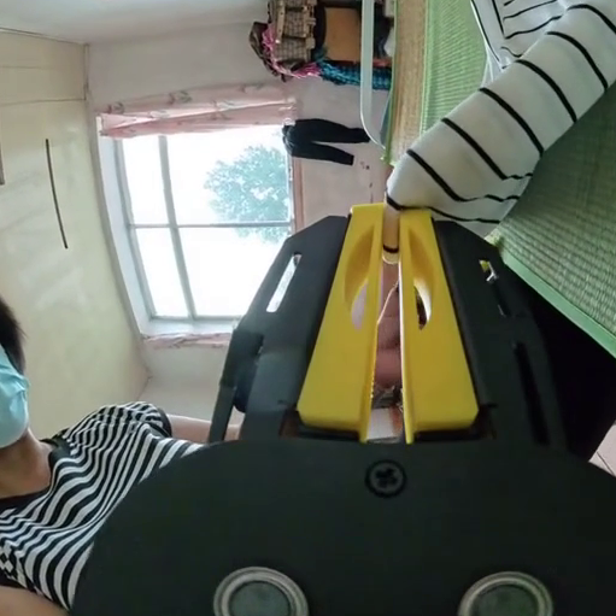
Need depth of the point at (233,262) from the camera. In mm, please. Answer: That's 3750 millimeters.
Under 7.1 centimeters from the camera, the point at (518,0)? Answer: nope
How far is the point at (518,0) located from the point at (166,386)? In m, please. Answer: About 4.909 meters.
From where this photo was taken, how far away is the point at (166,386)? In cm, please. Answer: That's 443.2 centimeters.
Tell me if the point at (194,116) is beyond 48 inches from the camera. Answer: yep
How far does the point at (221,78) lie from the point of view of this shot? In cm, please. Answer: About 241.4 centimeters from the camera.
